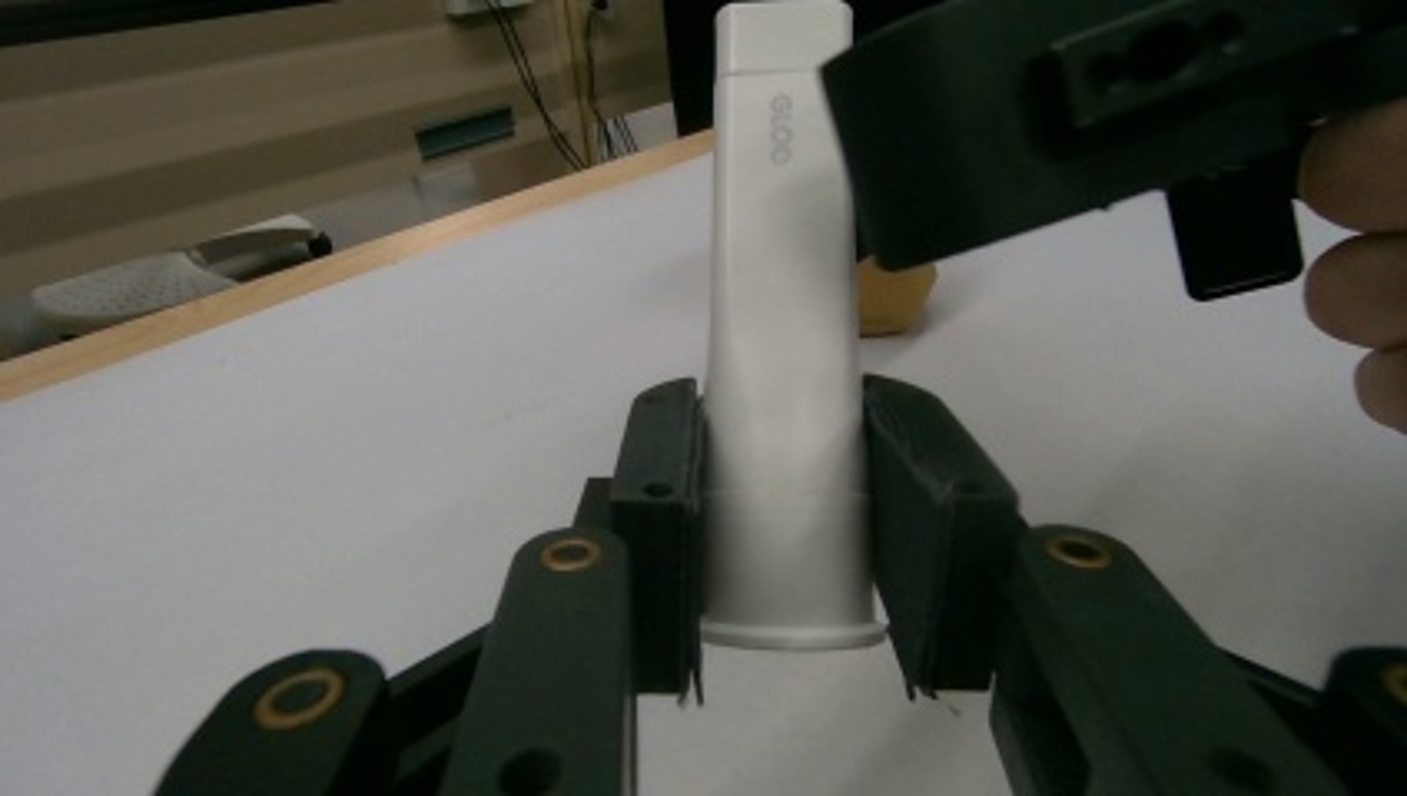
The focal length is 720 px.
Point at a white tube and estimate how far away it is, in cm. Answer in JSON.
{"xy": [784, 333], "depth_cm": 8.5}
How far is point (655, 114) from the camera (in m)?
1.654
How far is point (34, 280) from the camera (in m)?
1.098
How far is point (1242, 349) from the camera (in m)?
0.296
